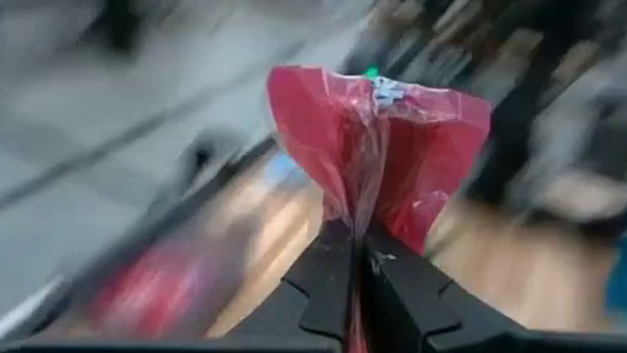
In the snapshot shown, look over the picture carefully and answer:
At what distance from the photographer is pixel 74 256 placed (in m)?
1.735

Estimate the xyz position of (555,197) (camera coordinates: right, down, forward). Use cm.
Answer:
(38.2, 3.3, 73.8)

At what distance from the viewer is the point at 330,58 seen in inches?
156.38

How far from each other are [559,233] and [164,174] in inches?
75.28

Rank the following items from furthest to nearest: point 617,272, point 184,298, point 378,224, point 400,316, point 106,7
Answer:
point 106,7, point 617,272, point 184,298, point 378,224, point 400,316

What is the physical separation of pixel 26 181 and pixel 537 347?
7.974 ft

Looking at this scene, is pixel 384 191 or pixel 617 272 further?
pixel 617 272

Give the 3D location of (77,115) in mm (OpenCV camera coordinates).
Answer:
(-1359, -355, 2676)

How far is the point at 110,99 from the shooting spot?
9.550 ft

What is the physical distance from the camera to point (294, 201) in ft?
2.367

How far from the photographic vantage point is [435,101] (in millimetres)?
116

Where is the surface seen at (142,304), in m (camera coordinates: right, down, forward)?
(-0.178, 0.133, 0.490)

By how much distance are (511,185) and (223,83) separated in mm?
2843

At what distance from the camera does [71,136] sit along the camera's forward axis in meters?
2.466

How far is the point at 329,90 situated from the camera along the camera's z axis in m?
0.114

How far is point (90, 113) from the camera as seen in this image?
106.80 inches

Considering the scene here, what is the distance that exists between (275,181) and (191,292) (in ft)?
0.917

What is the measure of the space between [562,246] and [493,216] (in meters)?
0.107

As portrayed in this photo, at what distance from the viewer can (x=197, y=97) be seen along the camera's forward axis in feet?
10.057

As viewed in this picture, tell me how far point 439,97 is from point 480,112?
0.43 inches

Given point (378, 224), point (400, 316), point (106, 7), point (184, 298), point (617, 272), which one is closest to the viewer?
point (400, 316)
